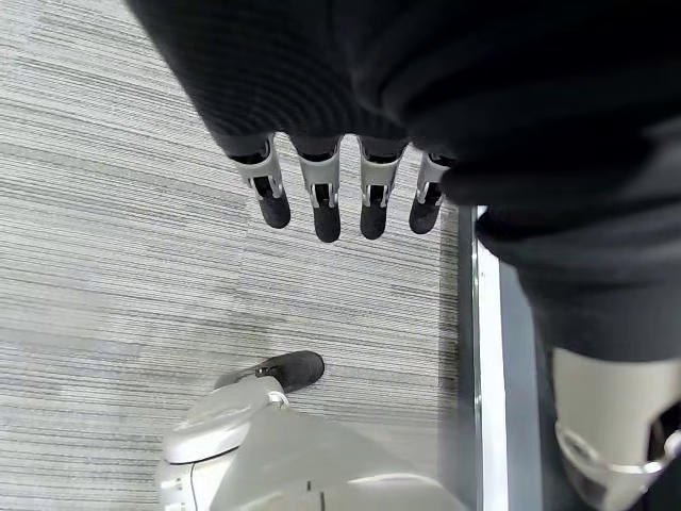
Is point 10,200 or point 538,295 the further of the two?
point 10,200

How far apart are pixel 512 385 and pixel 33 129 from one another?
2.581 feet

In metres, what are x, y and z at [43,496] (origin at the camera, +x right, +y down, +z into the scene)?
(-0.403, 0.294, 0.434)

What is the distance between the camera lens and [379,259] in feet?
1.95

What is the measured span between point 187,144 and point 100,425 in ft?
1.45

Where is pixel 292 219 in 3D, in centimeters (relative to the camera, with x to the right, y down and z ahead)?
(-9.6, -9.5, 57.3)

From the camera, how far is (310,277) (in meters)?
0.56

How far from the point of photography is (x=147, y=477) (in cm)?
46.3

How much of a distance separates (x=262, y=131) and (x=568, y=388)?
93mm

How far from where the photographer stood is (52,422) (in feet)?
1.48

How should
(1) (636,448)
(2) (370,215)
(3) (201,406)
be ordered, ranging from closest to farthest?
(1) (636,448), (2) (370,215), (3) (201,406)

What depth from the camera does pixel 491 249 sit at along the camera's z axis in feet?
0.23

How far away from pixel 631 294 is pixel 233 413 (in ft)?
0.85

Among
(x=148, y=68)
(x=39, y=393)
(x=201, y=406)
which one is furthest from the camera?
(x=148, y=68)

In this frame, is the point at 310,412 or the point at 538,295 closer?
the point at 538,295

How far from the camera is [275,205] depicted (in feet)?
0.53

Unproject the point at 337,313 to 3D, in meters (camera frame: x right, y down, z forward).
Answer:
(-0.017, 0.066, 0.560)

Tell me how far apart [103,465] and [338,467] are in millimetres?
506

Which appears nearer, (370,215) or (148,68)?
(370,215)

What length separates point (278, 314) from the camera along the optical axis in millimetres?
539

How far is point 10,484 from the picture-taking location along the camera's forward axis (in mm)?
426

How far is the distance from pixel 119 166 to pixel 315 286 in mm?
358

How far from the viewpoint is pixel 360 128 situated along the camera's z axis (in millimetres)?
84
